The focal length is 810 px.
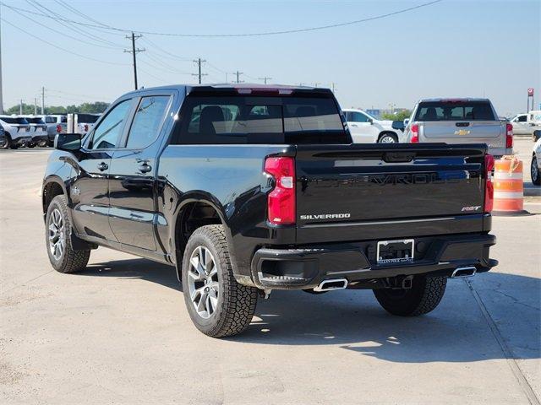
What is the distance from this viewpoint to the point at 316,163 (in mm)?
5387

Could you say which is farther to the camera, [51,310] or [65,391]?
[51,310]

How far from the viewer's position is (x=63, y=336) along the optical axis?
6258mm

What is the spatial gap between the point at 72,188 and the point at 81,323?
2.18 m

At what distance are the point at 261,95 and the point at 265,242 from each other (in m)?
2.20

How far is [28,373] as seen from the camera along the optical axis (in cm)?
533

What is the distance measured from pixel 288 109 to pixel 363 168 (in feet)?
6.72

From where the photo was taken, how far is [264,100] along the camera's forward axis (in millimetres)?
7293

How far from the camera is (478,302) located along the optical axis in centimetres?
741

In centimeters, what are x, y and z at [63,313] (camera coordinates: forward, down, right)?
(700, 96, -178)

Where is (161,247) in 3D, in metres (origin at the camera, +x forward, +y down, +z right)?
(6.90, 0.38, -0.93)

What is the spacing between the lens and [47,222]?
903 centimetres

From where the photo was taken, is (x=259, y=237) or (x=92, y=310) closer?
(x=259, y=237)

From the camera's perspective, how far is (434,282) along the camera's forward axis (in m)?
6.80

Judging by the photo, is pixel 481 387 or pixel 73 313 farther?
pixel 73 313

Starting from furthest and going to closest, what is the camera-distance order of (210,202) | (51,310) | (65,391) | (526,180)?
1. (526,180)
2. (51,310)
3. (210,202)
4. (65,391)

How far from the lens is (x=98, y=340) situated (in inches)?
242

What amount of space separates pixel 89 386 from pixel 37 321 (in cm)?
182

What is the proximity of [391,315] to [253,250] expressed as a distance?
1991 millimetres

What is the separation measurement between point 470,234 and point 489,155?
63cm

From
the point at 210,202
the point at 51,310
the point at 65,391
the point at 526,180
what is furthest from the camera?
the point at 526,180

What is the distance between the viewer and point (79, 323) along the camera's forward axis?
21.8 ft

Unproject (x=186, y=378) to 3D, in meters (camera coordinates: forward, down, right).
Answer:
(5.20, 1.13, -0.54)
